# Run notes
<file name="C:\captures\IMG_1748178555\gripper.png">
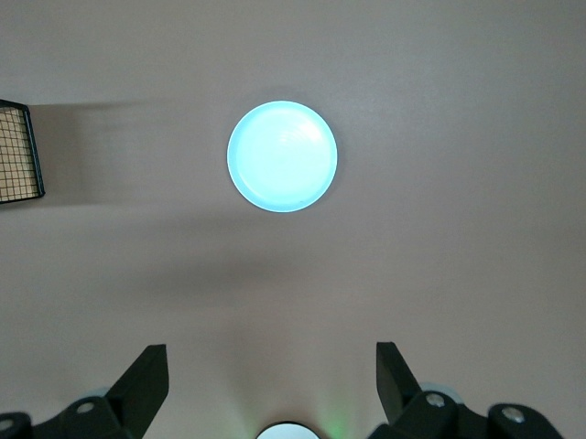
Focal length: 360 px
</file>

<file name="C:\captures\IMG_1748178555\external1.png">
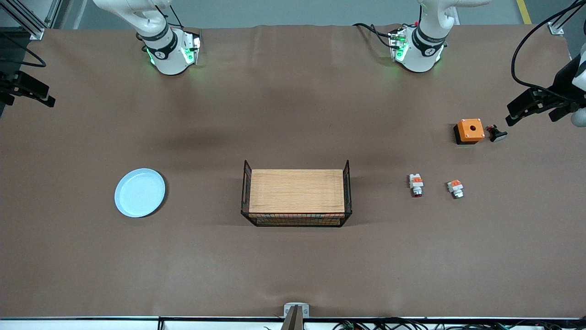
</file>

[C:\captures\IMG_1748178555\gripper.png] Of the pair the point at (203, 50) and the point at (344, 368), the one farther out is the point at (344, 368).
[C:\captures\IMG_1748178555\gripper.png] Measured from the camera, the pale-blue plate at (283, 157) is 0.610 m away.
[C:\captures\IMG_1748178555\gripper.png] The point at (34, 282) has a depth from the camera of 0.660 m.
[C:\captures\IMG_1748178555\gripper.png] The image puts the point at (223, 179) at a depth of 0.623 m.
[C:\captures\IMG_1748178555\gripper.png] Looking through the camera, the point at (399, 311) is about 0.664 m away.
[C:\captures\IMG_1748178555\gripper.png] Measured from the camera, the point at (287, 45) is 0.581 m away.
